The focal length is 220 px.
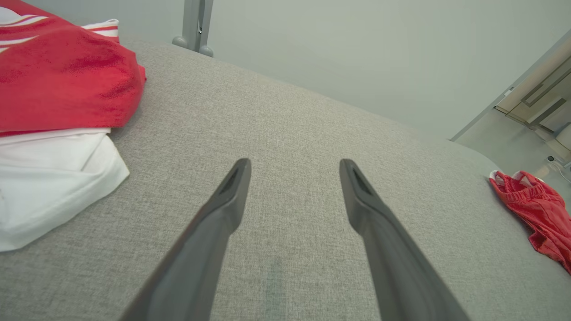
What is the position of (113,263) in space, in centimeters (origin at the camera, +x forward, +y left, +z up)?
(12.6, 9.9, -6.0)

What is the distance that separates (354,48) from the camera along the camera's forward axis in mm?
598

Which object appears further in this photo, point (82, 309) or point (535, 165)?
point (535, 165)

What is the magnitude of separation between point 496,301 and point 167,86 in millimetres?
408

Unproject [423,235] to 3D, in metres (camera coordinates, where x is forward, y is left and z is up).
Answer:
(0.224, -0.142, -0.078)

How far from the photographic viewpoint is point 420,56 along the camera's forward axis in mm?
604

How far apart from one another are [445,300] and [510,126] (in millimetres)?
3840

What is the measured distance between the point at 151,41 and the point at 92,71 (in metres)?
0.184

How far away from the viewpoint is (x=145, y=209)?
0.485 ft

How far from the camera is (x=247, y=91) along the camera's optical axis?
290 millimetres

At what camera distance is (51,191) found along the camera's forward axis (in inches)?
4.64

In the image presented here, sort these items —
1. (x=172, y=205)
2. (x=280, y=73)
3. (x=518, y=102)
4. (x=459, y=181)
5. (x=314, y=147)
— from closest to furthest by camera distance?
(x=172, y=205) → (x=314, y=147) → (x=459, y=181) → (x=280, y=73) → (x=518, y=102)

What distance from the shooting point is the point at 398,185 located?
26.4cm

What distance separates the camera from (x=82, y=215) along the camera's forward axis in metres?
0.134

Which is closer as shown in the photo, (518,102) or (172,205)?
(172,205)

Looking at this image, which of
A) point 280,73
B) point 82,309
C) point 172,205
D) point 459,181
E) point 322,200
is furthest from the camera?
point 280,73

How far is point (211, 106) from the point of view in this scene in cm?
23.9

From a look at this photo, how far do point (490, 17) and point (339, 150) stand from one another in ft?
2.079

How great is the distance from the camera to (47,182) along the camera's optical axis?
119 mm

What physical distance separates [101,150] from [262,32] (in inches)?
21.63

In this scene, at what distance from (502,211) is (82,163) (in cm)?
51.6

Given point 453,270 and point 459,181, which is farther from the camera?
point 459,181

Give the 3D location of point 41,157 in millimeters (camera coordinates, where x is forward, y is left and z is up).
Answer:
(130, 151, 1)
